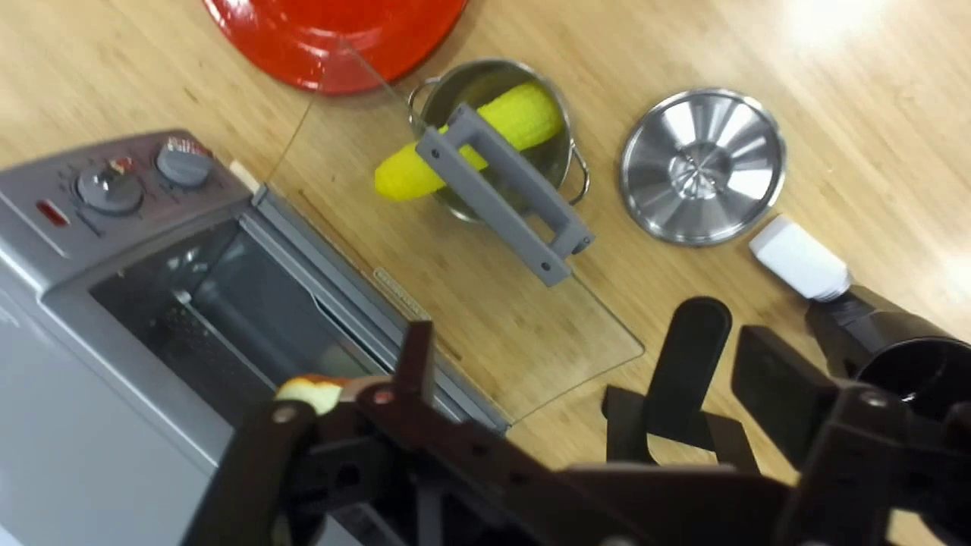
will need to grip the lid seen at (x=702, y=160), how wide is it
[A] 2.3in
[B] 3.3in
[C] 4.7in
C
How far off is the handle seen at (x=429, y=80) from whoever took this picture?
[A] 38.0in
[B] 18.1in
B
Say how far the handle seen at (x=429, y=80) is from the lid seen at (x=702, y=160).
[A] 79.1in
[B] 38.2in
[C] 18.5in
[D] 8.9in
D
